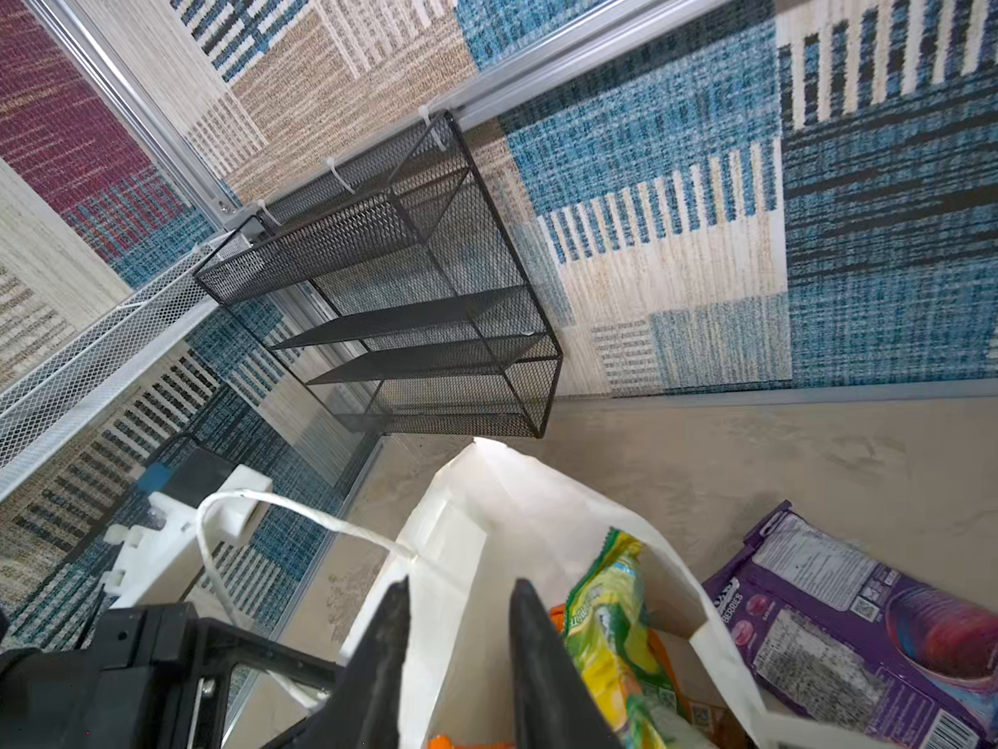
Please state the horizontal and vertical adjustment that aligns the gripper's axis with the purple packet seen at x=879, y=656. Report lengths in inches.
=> right 10.8 in, down 7.5 in
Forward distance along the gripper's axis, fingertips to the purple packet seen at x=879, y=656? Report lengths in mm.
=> 101 mm
